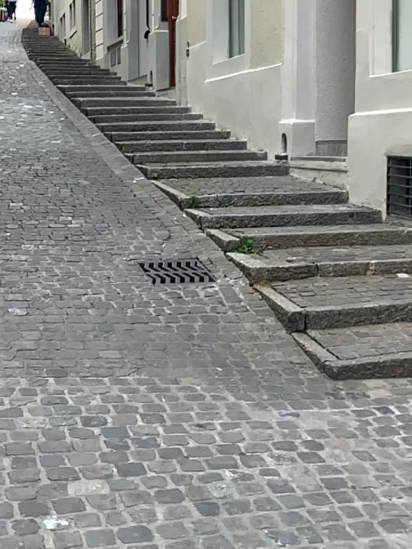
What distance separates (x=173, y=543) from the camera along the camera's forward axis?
278 cm

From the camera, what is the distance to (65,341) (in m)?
4.30

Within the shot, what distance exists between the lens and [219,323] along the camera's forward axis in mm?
4821

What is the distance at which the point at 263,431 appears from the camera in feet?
11.9

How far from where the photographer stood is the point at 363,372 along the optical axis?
432 centimetres

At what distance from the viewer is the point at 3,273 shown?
509 cm

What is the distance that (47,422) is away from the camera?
137 inches

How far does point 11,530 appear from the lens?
2779mm

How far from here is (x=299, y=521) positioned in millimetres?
2968
